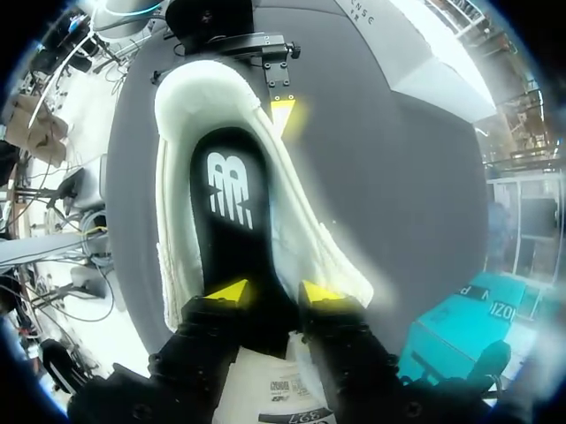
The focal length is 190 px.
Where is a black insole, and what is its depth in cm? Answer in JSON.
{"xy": [231, 178], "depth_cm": 13.1}
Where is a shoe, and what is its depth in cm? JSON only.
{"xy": [236, 220], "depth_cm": 13.4}
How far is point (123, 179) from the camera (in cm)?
16.1
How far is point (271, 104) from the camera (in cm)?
12.8
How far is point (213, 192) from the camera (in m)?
0.131
